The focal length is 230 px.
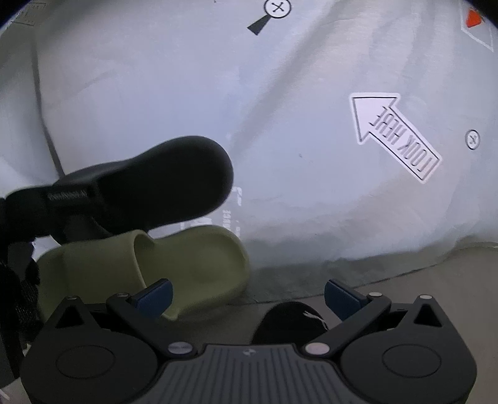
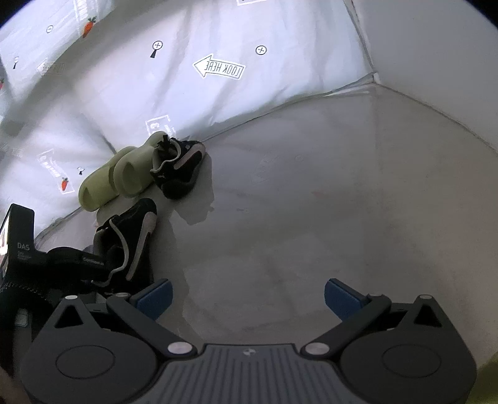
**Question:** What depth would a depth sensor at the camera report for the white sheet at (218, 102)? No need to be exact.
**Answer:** 60 cm

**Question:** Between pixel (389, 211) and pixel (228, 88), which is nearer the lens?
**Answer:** pixel (389, 211)

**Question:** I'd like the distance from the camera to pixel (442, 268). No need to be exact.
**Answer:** 16 cm

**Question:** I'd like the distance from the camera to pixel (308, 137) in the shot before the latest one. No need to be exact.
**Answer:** 22 cm

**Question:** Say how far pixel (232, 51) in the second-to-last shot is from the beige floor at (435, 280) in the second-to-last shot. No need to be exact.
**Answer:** 35 cm

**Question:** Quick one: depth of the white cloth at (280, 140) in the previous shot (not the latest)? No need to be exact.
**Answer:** 22 cm

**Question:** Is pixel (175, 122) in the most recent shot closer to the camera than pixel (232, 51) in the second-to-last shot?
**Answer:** no

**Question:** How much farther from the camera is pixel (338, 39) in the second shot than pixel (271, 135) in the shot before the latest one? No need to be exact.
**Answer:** 25 cm

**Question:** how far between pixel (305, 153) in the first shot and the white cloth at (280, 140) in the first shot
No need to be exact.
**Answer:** 3 cm

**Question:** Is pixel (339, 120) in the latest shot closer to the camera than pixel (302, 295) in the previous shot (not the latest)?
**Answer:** no

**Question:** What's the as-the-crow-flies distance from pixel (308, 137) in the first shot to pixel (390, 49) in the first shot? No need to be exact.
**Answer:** 14 cm

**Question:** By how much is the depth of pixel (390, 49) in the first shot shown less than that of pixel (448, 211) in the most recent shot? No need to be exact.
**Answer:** 5 cm

